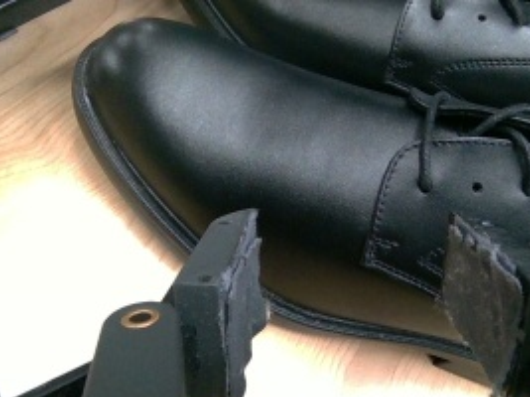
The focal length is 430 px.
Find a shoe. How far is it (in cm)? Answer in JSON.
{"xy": [223, 132], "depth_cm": 15.9}
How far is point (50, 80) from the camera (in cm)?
19.3
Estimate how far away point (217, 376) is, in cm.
7.8
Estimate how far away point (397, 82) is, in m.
0.19
